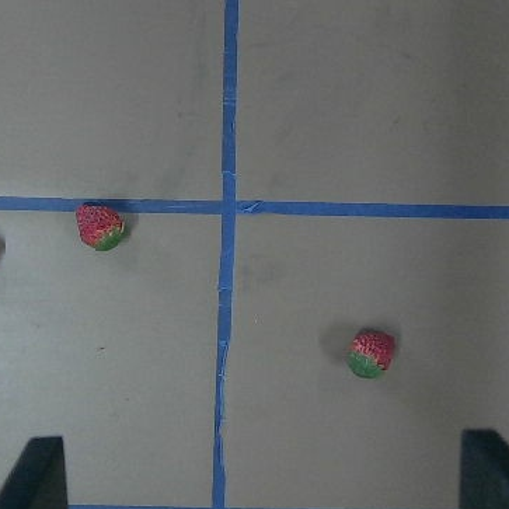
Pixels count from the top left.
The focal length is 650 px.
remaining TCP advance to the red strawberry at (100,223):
29.9 centimetres
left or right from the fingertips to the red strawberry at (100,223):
left
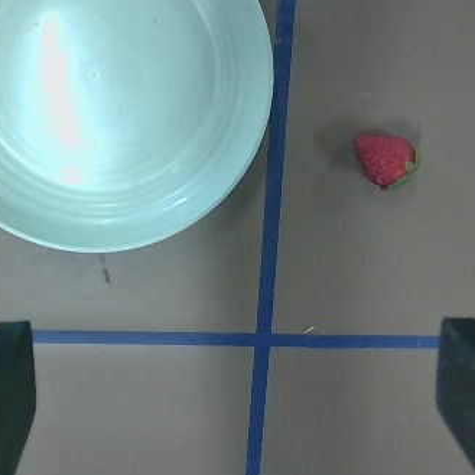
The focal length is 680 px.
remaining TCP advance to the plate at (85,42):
23.1 centimetres
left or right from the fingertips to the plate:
left
